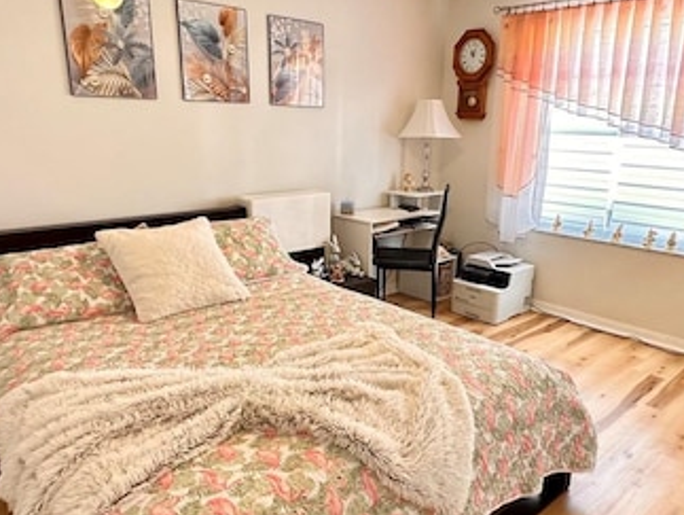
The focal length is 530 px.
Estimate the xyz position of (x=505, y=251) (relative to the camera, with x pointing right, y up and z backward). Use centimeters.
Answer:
(130, 4, -411)

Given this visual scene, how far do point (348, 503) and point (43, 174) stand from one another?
2293 mm

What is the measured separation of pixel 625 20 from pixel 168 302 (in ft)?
10.0

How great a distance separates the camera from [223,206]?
3334mm

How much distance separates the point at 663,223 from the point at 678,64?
94 cm

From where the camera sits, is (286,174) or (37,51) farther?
(286,174)

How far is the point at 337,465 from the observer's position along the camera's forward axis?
4.25ft

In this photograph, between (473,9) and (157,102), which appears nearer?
(157,102)

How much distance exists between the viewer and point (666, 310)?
3.27m

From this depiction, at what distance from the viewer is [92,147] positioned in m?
2.84

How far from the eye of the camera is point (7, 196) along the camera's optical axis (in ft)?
8.69

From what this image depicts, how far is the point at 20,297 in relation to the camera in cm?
223

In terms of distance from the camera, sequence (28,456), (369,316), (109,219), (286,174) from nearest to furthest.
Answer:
(28,456) → (369,316) → (109,219) → (286,174)

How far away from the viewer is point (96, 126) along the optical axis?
2.84 metres

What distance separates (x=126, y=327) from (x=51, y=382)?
578 mm

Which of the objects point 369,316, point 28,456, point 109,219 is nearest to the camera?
point 28,456

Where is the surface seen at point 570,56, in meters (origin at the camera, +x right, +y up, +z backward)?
(1.51, 1.30, -3.44)

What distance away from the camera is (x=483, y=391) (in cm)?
163

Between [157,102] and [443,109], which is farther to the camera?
[443,109]

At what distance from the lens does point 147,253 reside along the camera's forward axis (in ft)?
8.04

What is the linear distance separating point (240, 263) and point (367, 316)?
2.75ft

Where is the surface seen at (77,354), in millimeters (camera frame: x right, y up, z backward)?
(-913, -348, -1927)

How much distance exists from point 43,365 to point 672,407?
111 inches
